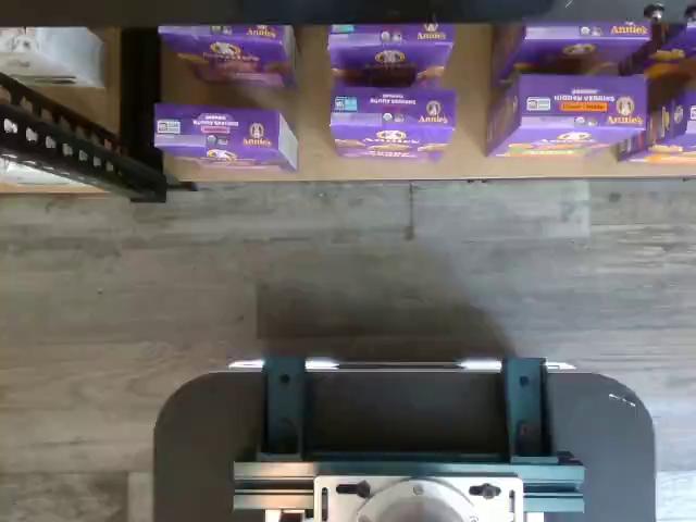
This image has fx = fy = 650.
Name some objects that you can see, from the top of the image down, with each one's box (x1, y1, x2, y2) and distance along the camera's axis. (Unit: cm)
- purple Annie's box: [492, 22, 650, 84], 76.6 cm
- purple Annie's box: [624, 22, 696, 79], 78.1 cm
- purple Annie's box: [328, 24, 455, 87], 75.0 cm
- purple Annie's box: [159, 25, 296, 86], 78.1 cm
- white package: [0, 27, 104, 88], 77.6 cm
- black metal shelf frame: [0, 29, 192, 202], 62.2 cm
- purple Annie's box: [487, 75, 647, 157], 71.8 cm
- purple Annie's box: [331, 87, 457, 161], 72.5 cm
- purple Annie's box: [619, 89, 696, 164], 77.0 cm
- purple Annie's box: [154, 103, 298, 170], 72.7 cm
- white package: [0, 158, 86, 187], 84.0 cm

